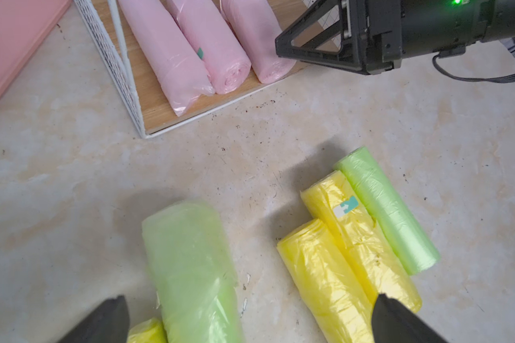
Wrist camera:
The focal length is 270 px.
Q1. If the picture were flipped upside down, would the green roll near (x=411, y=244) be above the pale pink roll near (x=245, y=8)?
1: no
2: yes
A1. 2

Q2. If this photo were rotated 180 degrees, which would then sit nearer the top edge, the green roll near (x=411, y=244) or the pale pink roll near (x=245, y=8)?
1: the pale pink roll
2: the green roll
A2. 2

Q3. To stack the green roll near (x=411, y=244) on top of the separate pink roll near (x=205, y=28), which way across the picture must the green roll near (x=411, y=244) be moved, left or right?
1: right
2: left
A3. 2

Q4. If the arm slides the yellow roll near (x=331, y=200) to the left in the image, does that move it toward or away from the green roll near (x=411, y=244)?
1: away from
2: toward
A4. 1

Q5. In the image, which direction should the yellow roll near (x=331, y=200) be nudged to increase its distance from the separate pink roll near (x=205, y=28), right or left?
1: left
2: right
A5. 2

